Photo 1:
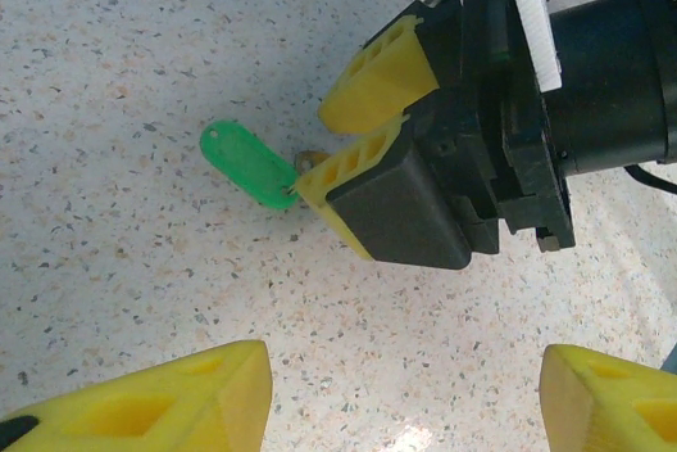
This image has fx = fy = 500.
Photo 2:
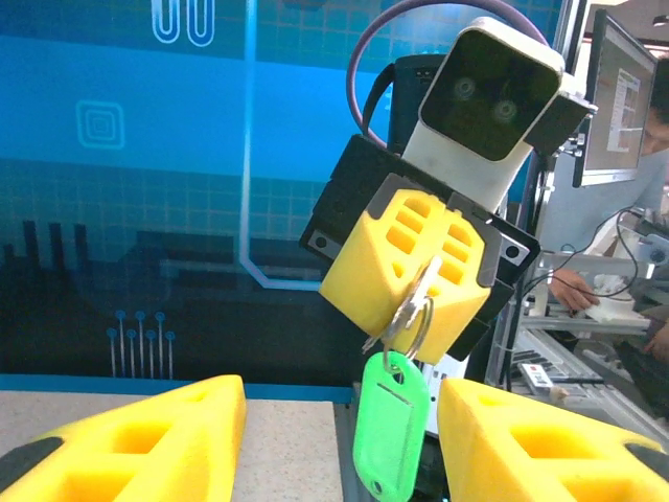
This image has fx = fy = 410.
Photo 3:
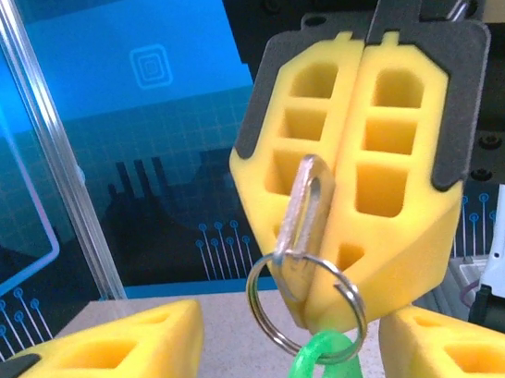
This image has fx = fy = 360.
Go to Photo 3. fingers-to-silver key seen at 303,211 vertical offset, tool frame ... up by 41 mm
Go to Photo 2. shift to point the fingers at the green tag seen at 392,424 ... right by 14 mm, down by 14 mm
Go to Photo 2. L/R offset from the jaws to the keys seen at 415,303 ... right by 21 mm
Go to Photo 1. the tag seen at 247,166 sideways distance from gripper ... left by 67 mm
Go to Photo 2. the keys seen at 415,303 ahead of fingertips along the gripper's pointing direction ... 28 mm
